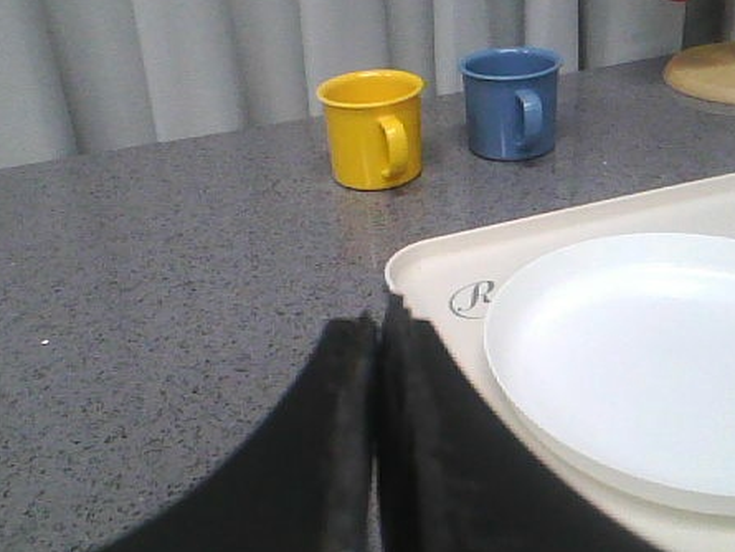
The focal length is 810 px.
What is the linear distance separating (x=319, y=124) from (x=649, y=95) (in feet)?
0.962

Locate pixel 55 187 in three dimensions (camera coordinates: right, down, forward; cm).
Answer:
(-24.4, -7.0, 63.8)

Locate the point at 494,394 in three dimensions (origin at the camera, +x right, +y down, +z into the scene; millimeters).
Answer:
(58, 53, 375)

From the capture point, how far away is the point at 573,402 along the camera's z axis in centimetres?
36.3

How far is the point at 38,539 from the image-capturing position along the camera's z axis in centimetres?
33.1

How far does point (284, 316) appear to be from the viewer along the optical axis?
449mm

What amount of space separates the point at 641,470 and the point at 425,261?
189mm

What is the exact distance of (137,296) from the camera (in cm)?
48.1

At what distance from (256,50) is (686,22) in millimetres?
441

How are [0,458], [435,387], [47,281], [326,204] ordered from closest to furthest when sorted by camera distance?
[435,387], [0,458], [47,281], [326,204]

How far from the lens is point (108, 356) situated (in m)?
0.432

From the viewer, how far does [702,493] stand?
0.298 metres

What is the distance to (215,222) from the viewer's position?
0.560 metres

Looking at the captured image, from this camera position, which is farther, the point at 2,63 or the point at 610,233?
the point at 2,63

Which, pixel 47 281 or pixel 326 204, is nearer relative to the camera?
pixel 47 281

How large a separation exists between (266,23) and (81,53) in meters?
0.155

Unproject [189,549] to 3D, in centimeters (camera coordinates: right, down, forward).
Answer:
(-1.4, 2.1, 6.6)

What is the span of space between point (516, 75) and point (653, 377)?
32.4 centimetres

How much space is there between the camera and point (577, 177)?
57.0cm

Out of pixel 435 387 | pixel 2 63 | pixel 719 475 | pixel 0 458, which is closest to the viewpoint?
pixel 435 387

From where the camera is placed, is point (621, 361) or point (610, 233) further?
point (610, 233)

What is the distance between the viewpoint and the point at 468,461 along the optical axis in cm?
8.2

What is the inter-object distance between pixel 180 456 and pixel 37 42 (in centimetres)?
42.4
